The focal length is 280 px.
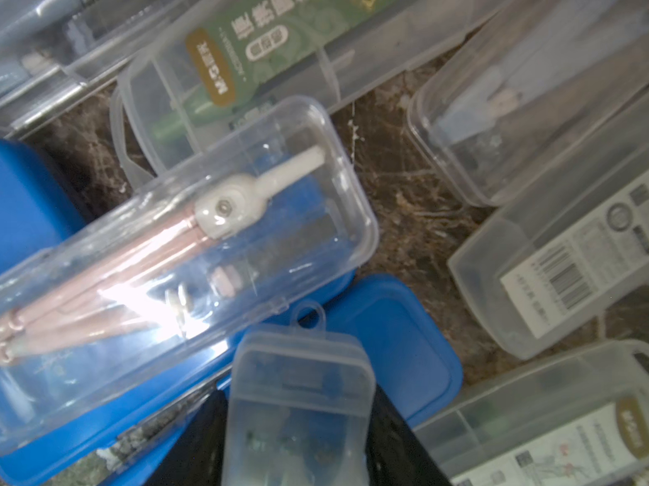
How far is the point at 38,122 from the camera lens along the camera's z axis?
0.091 m

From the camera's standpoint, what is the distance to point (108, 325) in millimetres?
77

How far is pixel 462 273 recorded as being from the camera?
0.101m

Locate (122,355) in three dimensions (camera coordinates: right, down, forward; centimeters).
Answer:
(-6.3, 3.2, 8.0)

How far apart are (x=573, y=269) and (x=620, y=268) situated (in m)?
0.014

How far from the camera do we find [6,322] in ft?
0.238

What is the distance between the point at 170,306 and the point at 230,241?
0.086 ft

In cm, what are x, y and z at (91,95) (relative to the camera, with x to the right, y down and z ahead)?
(-8.6, -5.1, 9.3)

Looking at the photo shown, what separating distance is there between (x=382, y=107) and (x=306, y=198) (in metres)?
0.049

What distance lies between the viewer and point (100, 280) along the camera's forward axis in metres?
0.073

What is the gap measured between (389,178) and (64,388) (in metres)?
0.127

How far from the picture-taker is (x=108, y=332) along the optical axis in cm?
7.7

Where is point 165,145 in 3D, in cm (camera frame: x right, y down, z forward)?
(-5.2, -3.0, 8.5)

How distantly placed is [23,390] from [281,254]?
9.0cm

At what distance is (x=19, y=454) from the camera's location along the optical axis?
9.1 cm

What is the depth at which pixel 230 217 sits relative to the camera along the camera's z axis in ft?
0.249

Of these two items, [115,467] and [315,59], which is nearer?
[315,59]

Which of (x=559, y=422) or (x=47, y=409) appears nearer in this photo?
(x=47, y=409)

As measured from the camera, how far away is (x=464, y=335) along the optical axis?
11.8 centimetres

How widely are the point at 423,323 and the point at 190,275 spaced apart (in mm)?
77
